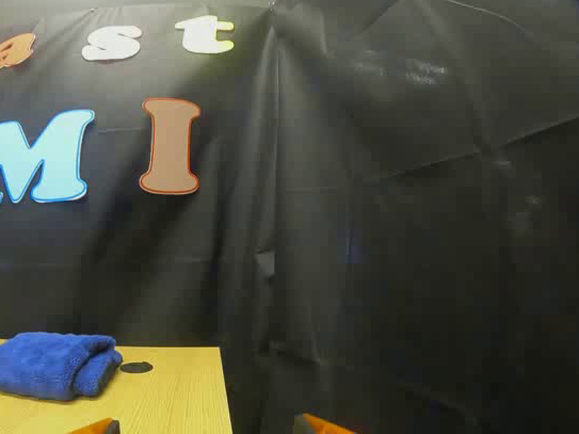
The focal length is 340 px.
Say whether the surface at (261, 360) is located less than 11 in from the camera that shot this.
no

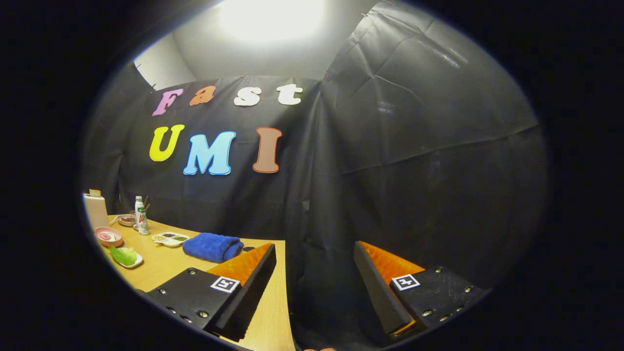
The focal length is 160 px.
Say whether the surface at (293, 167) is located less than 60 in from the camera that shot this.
yes

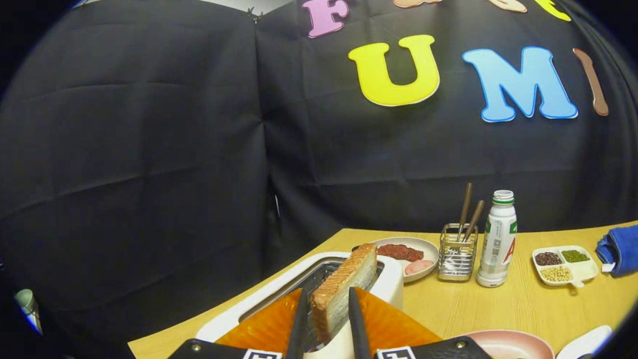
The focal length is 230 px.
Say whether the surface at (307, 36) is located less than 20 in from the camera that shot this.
no

